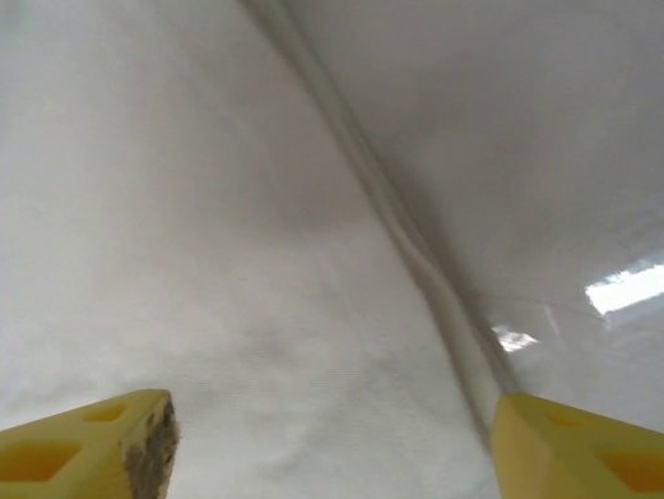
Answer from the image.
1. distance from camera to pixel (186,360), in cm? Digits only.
15.7
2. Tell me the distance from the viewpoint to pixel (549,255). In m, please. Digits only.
0.121
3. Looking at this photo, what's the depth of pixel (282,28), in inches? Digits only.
4.8
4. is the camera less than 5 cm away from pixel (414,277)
no
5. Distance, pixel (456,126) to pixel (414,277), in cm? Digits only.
3.9
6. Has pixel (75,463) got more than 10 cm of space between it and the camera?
no
